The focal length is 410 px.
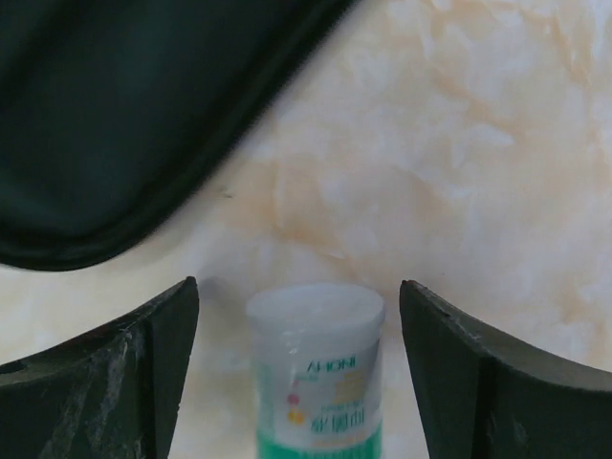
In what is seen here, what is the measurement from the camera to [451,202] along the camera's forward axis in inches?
6.35

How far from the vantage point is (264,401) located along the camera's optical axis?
14.1 cm

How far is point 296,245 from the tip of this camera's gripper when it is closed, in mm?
17

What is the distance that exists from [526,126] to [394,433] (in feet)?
0.449

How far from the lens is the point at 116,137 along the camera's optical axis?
124 mm

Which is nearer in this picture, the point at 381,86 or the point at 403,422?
the point at 381,86

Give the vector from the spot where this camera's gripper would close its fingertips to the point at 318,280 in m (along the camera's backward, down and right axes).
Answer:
(-0.011, -0.002, 0.008)

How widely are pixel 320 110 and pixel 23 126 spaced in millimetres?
92

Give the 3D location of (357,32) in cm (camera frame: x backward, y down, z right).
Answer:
(-14.7, -7.0, 1.8)

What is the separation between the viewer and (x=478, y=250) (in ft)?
0.543

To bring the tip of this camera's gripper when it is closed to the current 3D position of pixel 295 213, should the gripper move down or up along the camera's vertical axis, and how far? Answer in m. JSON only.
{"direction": "up", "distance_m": 0.027}

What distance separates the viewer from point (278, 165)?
0.497 ft

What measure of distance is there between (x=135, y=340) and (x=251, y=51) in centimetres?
9.1

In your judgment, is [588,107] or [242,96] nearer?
[242,96]

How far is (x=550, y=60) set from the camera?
157 millimetres

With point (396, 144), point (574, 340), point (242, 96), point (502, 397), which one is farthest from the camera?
point (574, 340)

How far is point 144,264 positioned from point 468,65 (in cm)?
14.1

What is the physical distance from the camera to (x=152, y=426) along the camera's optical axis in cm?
10.3

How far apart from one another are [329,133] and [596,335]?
0.146 m

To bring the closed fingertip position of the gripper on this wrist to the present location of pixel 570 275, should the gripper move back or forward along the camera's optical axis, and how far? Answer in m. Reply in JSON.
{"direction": "forward", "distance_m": 0.023}

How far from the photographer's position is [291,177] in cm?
15.3

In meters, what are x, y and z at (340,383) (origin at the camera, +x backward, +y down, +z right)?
(-0.136, 0.051, 0.012)

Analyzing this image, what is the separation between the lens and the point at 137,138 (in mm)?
127

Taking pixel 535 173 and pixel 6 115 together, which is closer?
pixel 6 115

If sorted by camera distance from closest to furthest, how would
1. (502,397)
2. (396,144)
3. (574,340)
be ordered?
(502,397)
(396,144)
(574,340)

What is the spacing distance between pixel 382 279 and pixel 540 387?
0.337ft

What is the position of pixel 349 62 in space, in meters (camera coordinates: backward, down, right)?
(-0.149, -0.060, 0.016)
